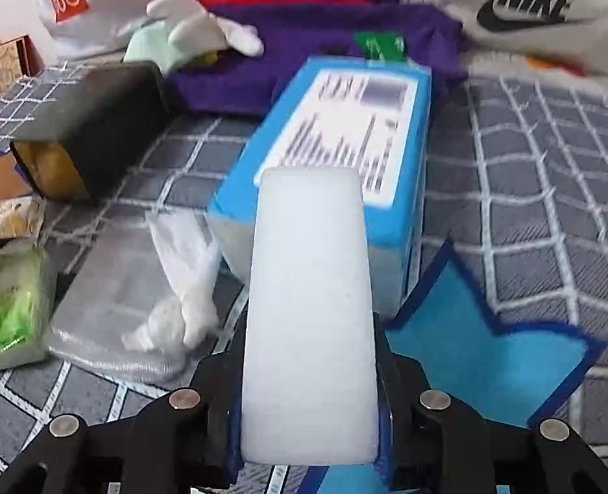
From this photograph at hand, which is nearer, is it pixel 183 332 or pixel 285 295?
pixel 285 295

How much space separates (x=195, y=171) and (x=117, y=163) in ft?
0.21

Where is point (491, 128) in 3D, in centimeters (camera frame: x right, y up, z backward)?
(14.6, 9.1, -27.8)

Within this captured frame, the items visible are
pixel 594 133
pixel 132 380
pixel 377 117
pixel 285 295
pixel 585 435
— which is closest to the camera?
pixel 285 295

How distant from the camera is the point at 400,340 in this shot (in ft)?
0.60

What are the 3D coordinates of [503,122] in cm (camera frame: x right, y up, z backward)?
(15.9, 9.7, -27.9)

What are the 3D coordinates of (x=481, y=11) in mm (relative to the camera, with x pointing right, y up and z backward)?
(197, 258, -355)

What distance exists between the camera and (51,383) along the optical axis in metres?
0.18

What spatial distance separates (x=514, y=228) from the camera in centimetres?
21.3

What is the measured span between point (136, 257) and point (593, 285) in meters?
0.27

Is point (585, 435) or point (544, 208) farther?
point (544, 208)

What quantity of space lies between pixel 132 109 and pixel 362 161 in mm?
201

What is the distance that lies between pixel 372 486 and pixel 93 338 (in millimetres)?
159

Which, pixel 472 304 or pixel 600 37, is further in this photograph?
pixel 600 37

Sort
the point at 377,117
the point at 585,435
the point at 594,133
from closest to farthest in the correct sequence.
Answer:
the point at 585,435 → the point at 377,117 → the point at 594,133

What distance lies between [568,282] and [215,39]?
37.6cm

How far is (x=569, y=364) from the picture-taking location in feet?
0.49

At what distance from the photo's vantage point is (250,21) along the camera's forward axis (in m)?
0.44

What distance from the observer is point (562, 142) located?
10.63 inches

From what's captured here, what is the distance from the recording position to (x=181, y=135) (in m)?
0.32

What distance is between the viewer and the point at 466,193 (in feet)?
0.79

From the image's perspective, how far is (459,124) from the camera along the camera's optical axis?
0.29 meters
